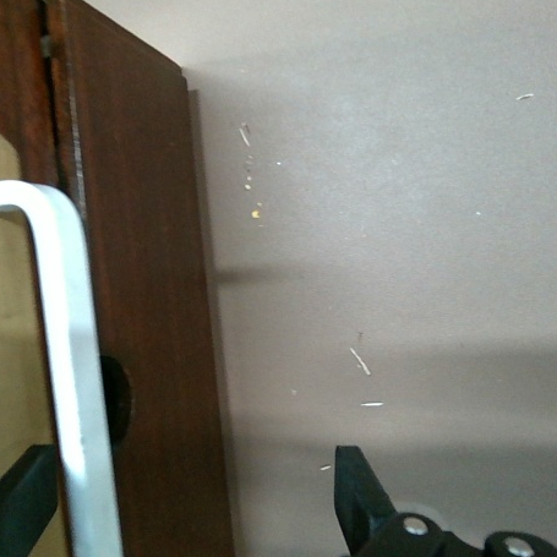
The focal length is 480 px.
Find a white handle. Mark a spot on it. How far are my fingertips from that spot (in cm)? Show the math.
Where the fingertips would meet: at (195, 456), depth ≈ 16.4 cm
White handle: at (52, 213), depth ≈ 13.2 cm
Ahead = object depth - fingertip depth = 13.2 - 16.4 = -3.2 cm
Right of the fingertips ≈ -3.8 cm
Down from the fingertips ≈ -8.0 cm
Distance = √(ahead² + right² + down²) = √((-3.2)² + (-3.8)² + (-8.0)²) = 9.4 cm
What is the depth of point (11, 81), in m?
0.164
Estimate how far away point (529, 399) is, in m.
0.223
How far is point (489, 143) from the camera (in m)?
0.221
